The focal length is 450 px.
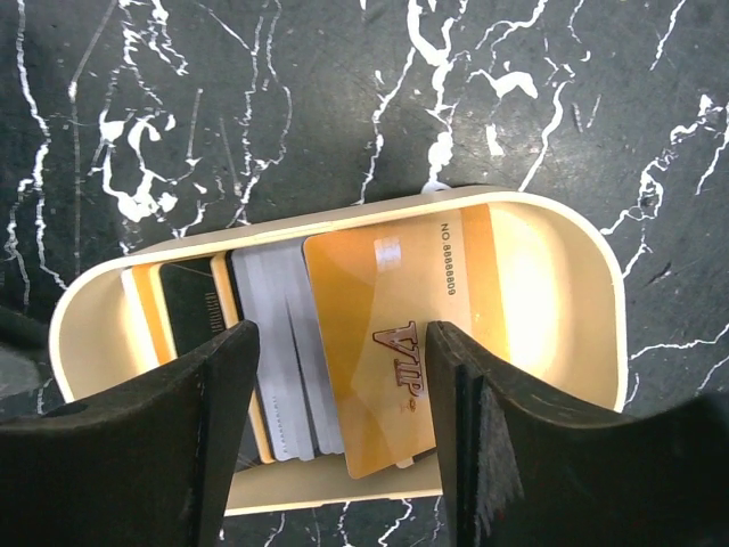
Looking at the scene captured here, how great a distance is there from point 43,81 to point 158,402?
160 millimetres

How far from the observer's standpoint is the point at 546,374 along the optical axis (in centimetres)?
18.5

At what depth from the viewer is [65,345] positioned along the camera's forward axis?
15.4 cm

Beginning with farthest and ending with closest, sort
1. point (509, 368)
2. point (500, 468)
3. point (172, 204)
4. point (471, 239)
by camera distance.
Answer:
1. point (172, 204)
2. point (471, 239)
3. point (509, 368)
4. point (500, 468)

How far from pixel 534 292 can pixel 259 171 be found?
4.63 inches

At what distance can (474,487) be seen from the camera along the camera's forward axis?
90 millimetres

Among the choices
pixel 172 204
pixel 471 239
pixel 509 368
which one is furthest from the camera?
pixel 172 204

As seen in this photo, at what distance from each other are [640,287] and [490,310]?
0.249 ft

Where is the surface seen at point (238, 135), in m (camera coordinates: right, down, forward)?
(-0.048, -0.054, 0.170)

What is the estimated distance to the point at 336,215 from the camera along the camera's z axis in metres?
0.146

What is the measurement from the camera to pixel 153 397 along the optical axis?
80 millimetres

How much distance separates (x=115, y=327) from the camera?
17.7 cm

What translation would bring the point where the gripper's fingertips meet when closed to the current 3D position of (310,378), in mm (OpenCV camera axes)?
(-11, 18, 6)

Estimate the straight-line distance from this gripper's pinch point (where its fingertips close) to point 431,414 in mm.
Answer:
42

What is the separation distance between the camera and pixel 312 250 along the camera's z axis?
136 mm

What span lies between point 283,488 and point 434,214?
11.6 centimetres

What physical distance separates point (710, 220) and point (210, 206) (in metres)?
0.192

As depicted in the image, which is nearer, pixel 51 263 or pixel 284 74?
pixel 284 74

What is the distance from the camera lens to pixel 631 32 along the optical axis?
5.96 inches

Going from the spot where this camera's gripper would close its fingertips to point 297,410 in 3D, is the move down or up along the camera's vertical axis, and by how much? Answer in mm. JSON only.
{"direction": "down", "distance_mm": 31}

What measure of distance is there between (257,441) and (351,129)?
122 mm

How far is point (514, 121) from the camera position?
162 mm

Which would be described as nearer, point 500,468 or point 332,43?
point 500,468

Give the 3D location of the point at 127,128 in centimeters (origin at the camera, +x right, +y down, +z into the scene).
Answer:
(-9.3, -5.8, 17.2)

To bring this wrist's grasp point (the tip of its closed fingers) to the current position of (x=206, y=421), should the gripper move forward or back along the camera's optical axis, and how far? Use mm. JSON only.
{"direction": "back", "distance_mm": 55}

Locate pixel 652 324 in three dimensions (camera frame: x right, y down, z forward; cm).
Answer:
(11.6, 1.9, 17.9)
